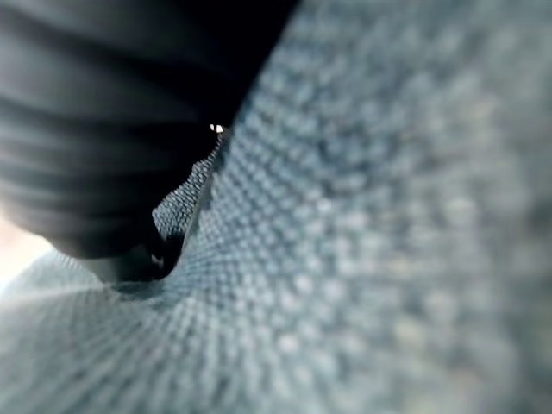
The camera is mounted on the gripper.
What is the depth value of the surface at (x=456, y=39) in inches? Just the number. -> 1.0
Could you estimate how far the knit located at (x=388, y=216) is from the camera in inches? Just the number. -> 1.1
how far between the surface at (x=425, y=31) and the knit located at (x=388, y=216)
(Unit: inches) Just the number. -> 0.8
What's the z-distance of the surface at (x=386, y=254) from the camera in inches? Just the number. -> 1.0
